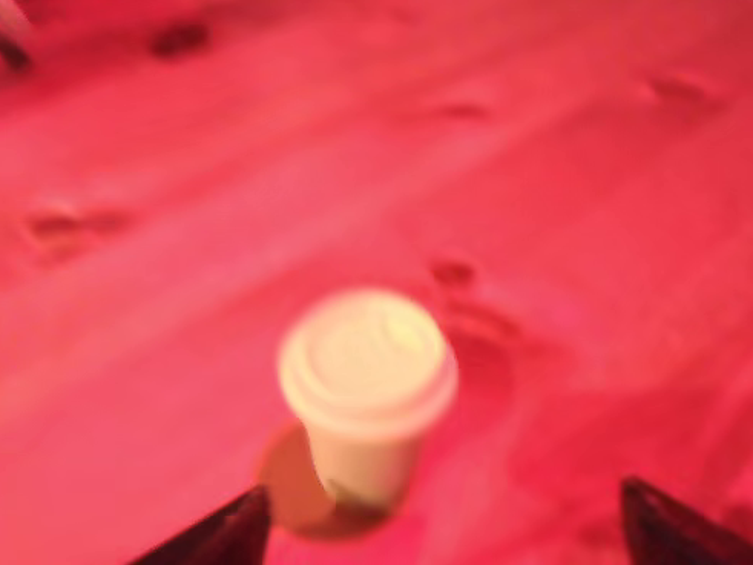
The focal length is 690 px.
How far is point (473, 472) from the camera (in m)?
0.174
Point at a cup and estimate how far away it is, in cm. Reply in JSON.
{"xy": [367, 367], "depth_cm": 13.5}
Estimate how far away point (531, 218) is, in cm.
25.2
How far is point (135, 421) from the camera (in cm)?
17.7
